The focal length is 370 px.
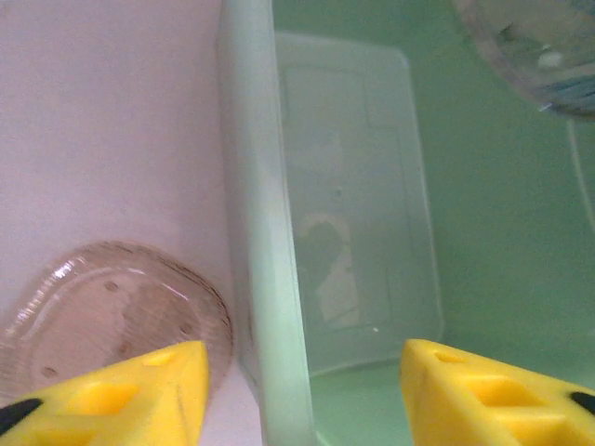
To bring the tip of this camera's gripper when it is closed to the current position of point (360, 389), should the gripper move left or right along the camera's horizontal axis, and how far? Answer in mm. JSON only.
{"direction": "right", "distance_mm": 45}

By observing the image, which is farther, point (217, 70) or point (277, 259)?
point (217, 70)

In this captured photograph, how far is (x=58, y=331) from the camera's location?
0.808ft

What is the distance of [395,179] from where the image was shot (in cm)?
35.8

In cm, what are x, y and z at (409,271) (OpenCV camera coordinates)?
(10.7, 4.7, 35.1)

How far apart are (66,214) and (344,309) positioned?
0.231m

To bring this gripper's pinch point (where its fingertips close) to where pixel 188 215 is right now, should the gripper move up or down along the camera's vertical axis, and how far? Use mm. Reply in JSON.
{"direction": "up", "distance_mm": 41}

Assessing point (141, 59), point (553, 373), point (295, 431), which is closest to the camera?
point (295, 431)

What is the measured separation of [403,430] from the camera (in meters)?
0.211

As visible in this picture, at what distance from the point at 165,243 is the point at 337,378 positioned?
176mm

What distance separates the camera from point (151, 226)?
0.906 ft

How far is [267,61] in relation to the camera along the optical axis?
4.65 inches

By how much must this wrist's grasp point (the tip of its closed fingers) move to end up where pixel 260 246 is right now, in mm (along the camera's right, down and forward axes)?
(-13, -28, 16)

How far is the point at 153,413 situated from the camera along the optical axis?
0.063 meters

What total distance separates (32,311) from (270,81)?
235 millimetres

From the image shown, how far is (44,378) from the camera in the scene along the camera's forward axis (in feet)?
0.787

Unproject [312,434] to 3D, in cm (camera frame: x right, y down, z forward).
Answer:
(0.4, 6.3, 10.7)

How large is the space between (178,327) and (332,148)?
0.201 meters

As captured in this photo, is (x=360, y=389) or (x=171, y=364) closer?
(x=171, y=364)

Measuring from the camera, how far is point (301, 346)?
0.362 ft

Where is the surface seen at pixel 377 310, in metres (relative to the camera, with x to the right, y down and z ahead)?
(0.073, 0.081, 0.334)

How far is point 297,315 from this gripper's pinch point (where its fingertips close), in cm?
1.9

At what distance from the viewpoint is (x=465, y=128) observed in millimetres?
319

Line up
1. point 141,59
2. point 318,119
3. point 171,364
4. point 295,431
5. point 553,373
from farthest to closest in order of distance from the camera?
point 318,119 > point 141,59 > point 553,373 > point 295,431 > point 171,364

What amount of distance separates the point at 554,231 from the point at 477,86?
13.3cm

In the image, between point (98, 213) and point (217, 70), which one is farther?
point (217, 70)

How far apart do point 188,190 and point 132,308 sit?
0.097 meters
